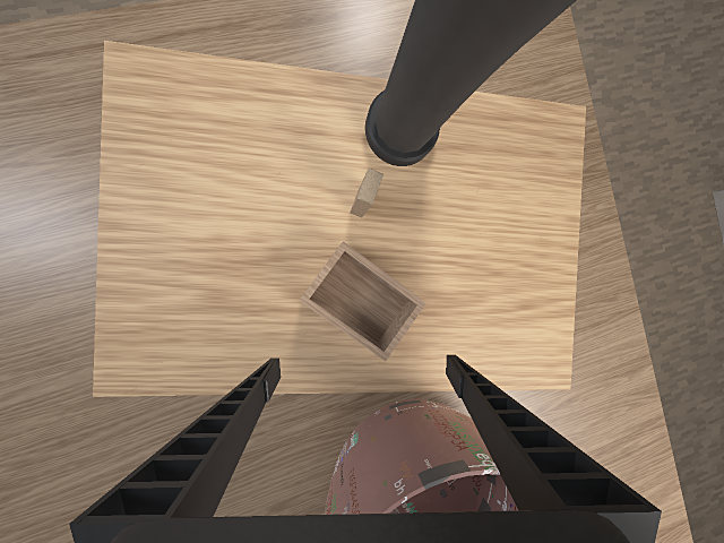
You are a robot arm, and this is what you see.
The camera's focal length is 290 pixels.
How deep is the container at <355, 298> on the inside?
3.8 centimeters

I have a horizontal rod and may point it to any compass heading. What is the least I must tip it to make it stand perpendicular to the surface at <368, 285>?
90 degrees

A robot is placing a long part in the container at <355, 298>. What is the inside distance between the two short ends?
10.1 centimeters

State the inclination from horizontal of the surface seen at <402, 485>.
90 degrees

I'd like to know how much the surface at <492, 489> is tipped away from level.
75 degrees

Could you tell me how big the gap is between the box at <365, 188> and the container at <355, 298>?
4.0 centimeters

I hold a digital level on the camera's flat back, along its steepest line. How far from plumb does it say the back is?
82 degrees

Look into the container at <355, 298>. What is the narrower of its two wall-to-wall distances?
6.3 centimeters

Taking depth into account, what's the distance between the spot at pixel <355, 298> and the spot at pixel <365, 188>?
13.4 centimeters

